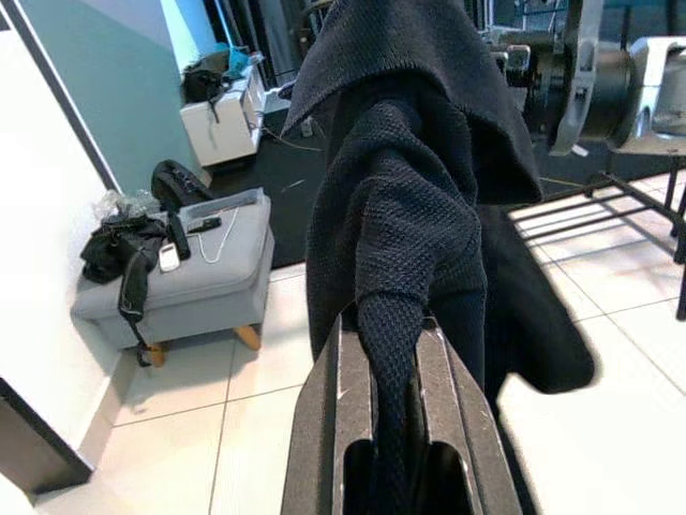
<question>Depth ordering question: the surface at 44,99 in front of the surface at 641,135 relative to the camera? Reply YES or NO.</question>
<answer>NO.</answer>
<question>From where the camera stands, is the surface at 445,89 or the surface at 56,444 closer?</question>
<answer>That's the surface at 445,89.</answer>
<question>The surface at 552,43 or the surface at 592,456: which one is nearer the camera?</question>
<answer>I'd say the surface at 552,43.</answer>
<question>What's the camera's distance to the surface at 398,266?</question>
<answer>84 mm or so.</answer>
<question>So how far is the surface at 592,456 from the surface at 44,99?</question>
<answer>Roughly 1604 mm.</answer>
